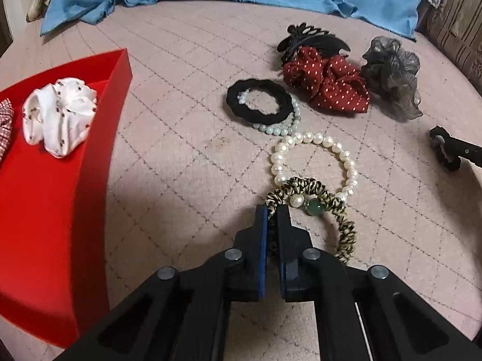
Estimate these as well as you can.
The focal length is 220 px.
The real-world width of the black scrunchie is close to 5.8 cm.
